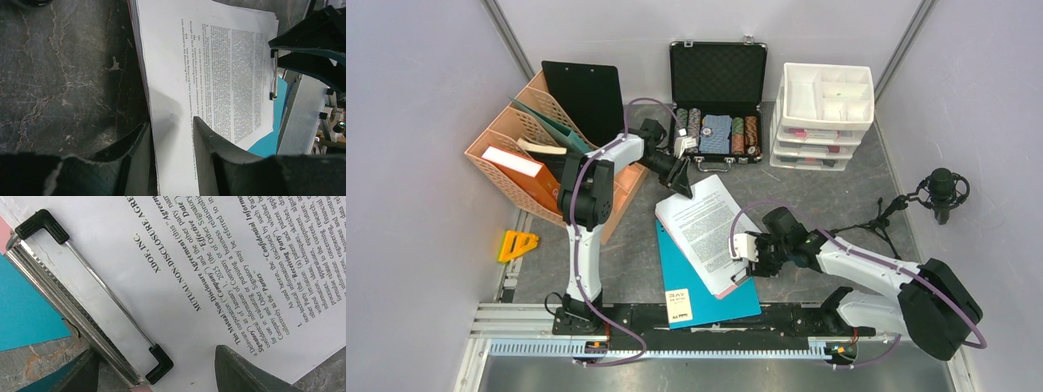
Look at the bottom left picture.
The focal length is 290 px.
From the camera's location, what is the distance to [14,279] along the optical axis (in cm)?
12.7

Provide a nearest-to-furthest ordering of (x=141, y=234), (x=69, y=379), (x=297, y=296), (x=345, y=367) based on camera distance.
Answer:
(x=69, y=379), (x=141, y=234), (x=297, y=296), (x=345, y=367)

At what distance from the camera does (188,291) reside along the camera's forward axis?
13.4cm

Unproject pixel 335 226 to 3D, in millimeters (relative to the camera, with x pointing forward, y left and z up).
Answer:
(143, -78, 32)

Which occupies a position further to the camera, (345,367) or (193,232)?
(345,367)

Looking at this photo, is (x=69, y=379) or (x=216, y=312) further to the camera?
(x=216, y=312)

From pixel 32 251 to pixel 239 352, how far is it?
10.8 cm

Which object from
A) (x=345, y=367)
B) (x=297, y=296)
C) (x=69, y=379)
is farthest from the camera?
(x=345, y=367)

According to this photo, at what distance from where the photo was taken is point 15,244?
0.374 ft

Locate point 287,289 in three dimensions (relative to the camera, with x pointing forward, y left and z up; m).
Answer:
(0.145, -0.056, 0.002)

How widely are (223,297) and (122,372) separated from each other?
0.200 feet

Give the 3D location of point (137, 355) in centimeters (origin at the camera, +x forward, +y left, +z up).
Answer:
(13.7, 1.7, -3.0)

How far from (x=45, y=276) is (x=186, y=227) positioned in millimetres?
63

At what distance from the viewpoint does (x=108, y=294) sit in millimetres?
127

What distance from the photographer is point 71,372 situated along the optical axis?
0.328 feet

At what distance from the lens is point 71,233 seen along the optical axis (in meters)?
0.118

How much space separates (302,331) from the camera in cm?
15.2

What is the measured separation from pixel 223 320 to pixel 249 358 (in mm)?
27

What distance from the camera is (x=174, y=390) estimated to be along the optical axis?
0.479ft

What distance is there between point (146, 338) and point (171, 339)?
13 mm

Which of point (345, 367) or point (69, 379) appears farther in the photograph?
point (345, 367)

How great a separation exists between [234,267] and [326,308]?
2.24 inches

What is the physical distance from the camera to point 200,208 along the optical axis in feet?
0.416
